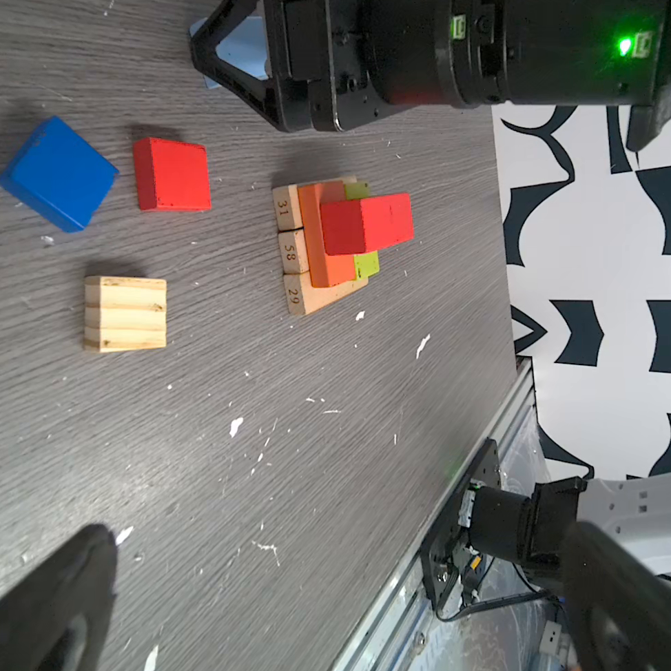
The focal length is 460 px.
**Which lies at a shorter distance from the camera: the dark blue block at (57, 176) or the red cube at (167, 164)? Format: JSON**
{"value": "dark blue block"}

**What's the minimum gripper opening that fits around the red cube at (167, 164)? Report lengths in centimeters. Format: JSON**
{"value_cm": 3.2}

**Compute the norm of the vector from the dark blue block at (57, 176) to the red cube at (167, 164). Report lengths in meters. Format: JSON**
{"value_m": 0.049}

